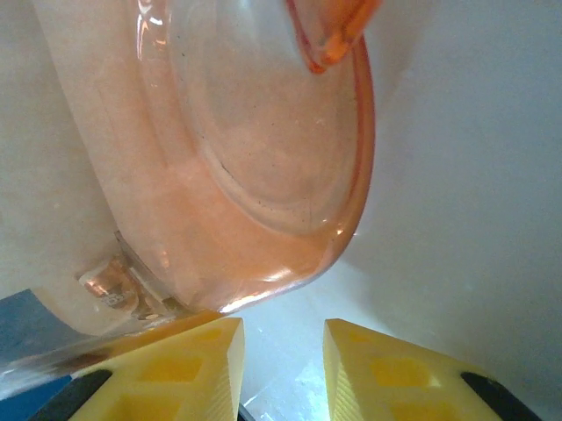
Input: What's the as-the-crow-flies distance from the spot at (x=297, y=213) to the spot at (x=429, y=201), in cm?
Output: Somewhere around 4.1 cm.
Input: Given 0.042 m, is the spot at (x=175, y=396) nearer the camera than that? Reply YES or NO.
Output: NO.
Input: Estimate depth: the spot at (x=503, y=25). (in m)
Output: 0.048 m from the camera.
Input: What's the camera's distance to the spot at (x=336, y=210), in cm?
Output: About 9.2 cm.
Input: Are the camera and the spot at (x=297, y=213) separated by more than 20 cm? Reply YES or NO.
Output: NO.
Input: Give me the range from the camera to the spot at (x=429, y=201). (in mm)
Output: The camera is 68 mm from the spot at (x=429, y=201).
